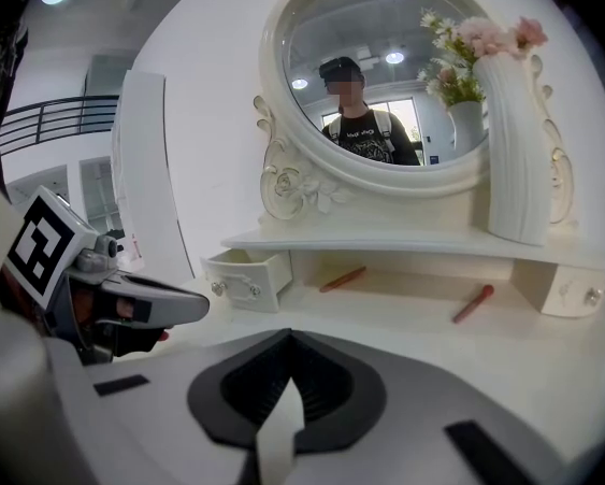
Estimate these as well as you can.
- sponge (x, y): sponge not found
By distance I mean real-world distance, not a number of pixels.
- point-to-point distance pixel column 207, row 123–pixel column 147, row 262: 71 cm
